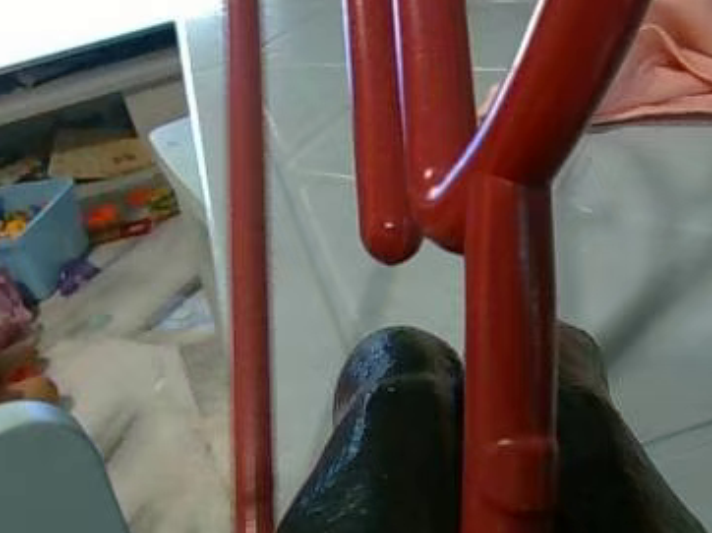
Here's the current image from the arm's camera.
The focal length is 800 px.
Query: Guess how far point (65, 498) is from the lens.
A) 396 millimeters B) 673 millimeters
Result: A) 396 millimeters
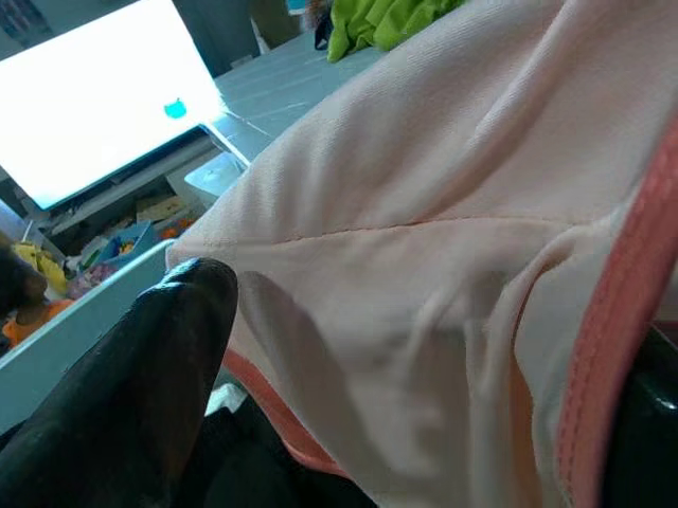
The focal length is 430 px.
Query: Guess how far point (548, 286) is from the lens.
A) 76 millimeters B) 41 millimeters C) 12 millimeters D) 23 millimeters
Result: A) 76 millimeters
